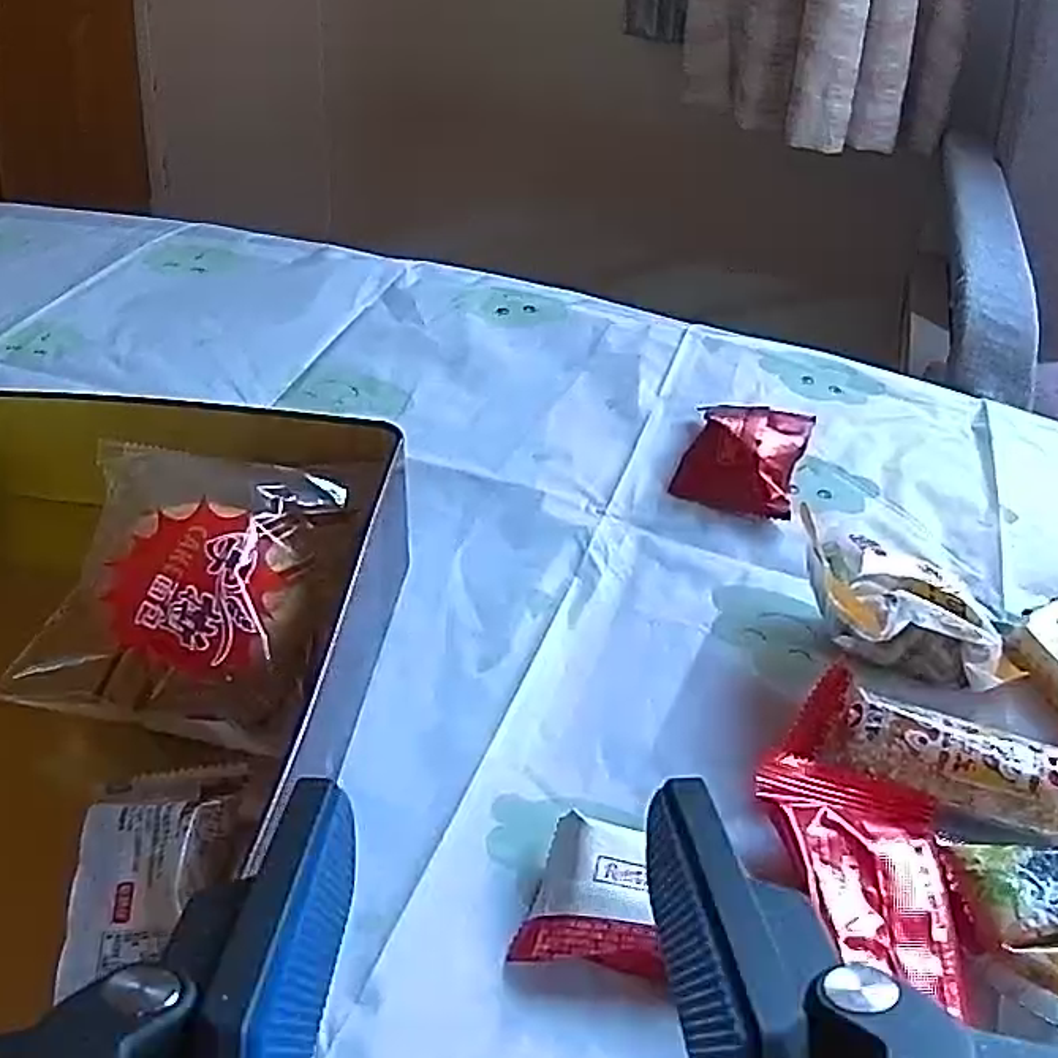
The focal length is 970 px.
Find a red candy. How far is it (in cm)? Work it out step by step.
Location: (739, 460)
Edges: (688, 443), (794, 471)
Apparent span = sqrt((794 - 688)^2 + (471 - 443)^2) = 110 px
Real span ≈ 4.6 cm
Depth = focal length * real span / apparent span = 970 * 4.6 / 110 = 40.6 cm
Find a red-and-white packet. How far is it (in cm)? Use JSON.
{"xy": [589, 894], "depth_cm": 24.0}
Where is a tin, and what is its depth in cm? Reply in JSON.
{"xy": [361, 611], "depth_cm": 27.5}
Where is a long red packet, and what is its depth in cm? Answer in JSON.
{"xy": [865, 878], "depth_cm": 24.2}
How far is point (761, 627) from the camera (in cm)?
34.3
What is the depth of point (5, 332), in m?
0.49
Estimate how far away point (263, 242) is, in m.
0.59
